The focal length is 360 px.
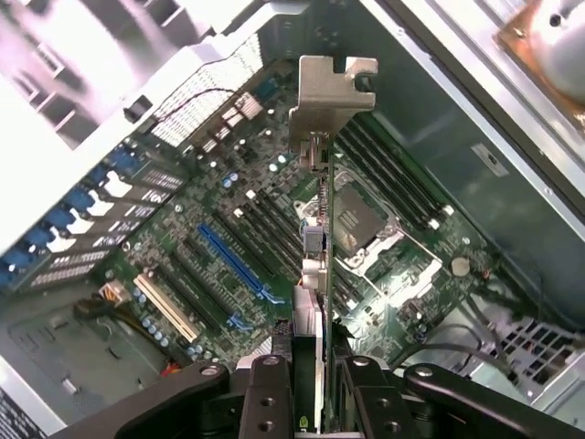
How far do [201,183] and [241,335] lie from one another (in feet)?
0.53

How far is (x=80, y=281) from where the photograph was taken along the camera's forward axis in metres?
0.35

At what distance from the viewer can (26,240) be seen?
0.26 m

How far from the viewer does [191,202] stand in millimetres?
374

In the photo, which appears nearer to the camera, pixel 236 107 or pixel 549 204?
pixel 549 204

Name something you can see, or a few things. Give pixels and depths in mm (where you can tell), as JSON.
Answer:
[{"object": "gpu", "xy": [313, 274]}, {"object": "motherboard", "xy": [393, 302], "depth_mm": 325}]

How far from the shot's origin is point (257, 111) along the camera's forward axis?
13.48 inches

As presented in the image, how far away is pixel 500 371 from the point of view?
0.975ft

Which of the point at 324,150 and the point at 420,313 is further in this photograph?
the point at 420,313

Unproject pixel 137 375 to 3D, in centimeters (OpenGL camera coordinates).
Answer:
(-13.9, -13.7, -32.1)

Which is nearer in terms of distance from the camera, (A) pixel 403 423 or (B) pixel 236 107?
(A) pixel 403 423

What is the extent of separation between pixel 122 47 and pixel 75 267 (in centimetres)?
24.2

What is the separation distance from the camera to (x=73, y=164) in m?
0.22

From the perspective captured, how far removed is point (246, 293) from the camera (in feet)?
1.22

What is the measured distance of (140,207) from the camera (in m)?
0.33

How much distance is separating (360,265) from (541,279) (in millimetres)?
169

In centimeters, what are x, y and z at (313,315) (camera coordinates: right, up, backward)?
(0.8, -3.6, -14.1)

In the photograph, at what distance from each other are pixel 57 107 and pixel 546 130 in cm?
51.4
